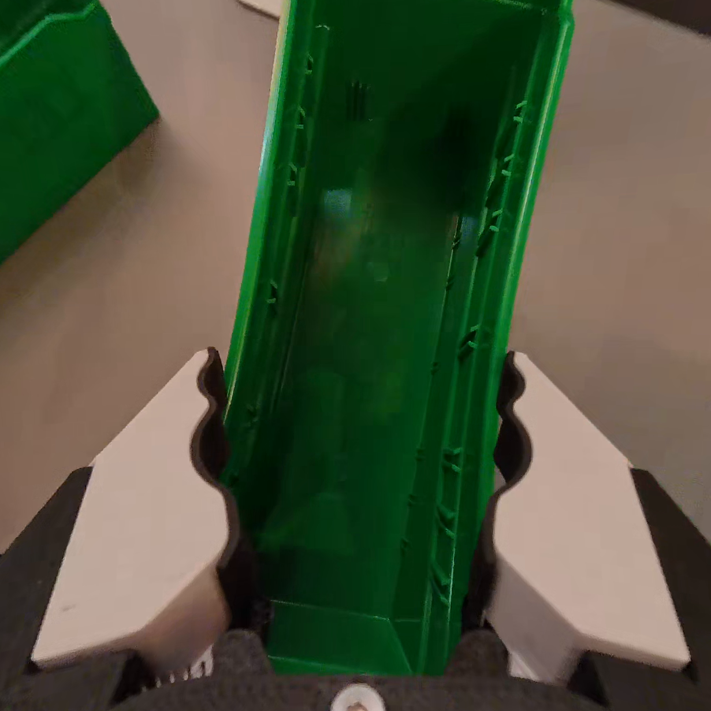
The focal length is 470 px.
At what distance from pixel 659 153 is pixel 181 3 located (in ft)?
1.318

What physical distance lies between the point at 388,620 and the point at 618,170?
0.330 m

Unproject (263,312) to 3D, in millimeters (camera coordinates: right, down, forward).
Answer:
(-33, -14, 173)

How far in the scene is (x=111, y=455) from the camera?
89 mm

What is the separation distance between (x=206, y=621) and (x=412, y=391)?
6.83 inches

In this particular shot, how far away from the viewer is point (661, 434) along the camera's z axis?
0.931ft

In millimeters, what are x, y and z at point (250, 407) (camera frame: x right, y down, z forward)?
(-38, 20, 171)

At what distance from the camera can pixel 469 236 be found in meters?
0.224

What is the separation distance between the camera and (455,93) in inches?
9.42

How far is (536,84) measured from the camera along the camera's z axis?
7.25 inches

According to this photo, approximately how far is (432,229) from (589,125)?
0.190m

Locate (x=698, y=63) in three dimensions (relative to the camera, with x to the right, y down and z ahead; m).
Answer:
(0.248, -0.207, 0.350)

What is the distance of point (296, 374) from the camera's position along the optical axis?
0.231 m

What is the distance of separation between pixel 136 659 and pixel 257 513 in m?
0.158

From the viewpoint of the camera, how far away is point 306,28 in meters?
0.196

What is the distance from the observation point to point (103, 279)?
36.0 cm

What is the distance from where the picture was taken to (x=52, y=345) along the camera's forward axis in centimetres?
35.0
